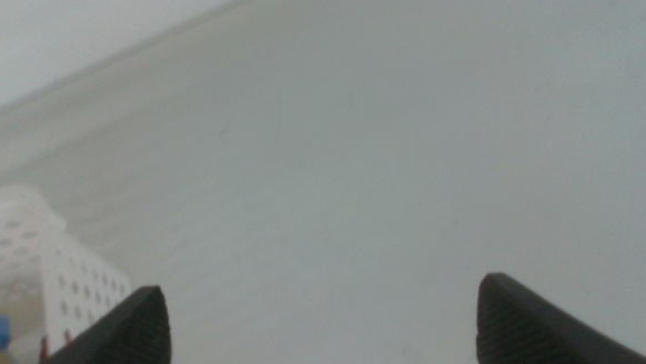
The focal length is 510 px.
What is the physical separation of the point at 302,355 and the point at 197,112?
0.231 m

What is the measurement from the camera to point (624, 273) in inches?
14.27

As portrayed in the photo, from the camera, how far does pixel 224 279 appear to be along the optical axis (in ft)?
1.268

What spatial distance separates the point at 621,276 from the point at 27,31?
1.596ft

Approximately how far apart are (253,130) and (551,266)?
0.258 meters

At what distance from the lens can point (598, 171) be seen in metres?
0.396

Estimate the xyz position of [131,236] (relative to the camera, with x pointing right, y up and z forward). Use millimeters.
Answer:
(-156, -45, 409)

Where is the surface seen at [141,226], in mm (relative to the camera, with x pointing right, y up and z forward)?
(-148, -37, 412)

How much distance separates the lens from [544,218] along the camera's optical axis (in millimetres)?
384

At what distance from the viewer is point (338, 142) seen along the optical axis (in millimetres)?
428

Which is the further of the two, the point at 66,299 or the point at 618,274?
the point at 618,274

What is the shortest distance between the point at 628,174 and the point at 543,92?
0.091 m

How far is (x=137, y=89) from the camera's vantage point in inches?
18.54

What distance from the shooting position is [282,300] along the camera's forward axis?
0.375m

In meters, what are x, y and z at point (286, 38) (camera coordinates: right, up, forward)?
(-0.035, 0.135, 0.478)

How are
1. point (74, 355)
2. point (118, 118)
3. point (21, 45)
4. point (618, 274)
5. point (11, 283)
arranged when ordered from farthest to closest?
point (118, 118) > point (21, 45) > point (618, 274) > point (11, 283) > point (74, 355)

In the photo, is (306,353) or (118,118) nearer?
(306,353)

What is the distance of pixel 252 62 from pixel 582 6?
0.981 feet

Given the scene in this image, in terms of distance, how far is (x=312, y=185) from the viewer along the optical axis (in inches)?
16.27

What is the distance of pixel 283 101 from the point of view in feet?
1.476

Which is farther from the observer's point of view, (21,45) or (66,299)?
(21,45)

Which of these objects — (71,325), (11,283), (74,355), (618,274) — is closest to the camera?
(74,355)
